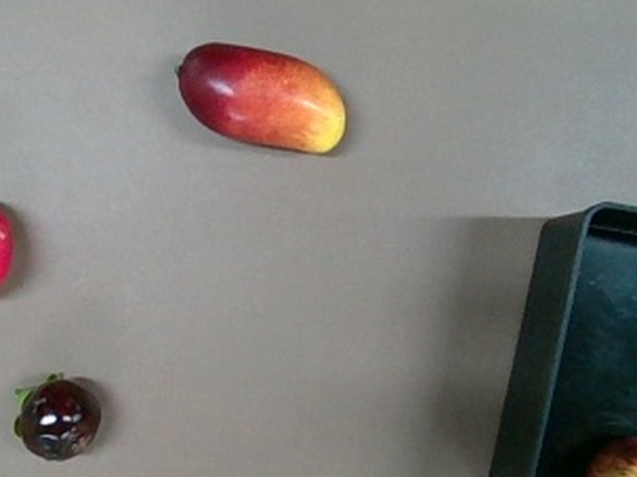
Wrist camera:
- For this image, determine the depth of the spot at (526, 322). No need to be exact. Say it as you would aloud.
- sixty-two centimetres
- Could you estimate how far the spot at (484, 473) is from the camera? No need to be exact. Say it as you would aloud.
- sixty-four centimetres
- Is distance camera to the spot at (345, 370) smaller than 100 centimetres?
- yes
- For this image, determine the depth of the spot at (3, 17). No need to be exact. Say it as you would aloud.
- sixty centimetres
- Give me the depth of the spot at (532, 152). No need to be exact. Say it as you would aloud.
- sixty-three centimetres
